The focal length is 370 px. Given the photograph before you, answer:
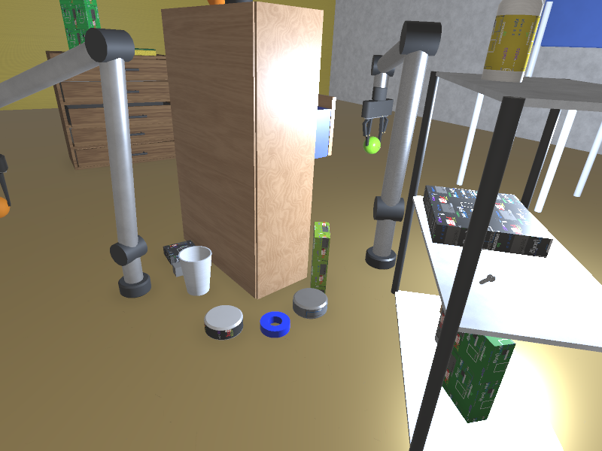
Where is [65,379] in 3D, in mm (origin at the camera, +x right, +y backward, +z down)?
(-442, -701, 289)

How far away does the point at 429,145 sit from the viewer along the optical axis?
8.583 feet

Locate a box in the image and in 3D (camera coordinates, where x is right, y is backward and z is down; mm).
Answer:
(476,373), at (289, -615, 243)

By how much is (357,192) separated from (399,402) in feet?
3.66

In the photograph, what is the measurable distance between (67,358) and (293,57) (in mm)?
757

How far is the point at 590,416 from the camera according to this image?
68.1 centimetres

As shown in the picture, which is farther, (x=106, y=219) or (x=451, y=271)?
(x=106, y=219)

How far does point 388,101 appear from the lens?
54.84 inches

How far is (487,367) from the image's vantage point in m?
0.59

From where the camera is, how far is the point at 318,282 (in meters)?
0.96

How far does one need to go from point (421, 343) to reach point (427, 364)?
6.1 centimetres

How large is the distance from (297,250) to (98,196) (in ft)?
3.22

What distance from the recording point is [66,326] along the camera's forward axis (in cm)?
82.8

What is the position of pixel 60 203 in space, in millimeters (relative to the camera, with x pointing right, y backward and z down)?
(-919, -1430, -85)

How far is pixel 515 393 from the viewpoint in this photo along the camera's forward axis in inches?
27.95

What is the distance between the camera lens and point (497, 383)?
0.61 metres

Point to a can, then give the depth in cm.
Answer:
[310, 303], 88.7 cm

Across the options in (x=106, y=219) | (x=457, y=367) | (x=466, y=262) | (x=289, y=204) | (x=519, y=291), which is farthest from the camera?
(x=106, y=219)

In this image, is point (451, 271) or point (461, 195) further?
point (461, 195)
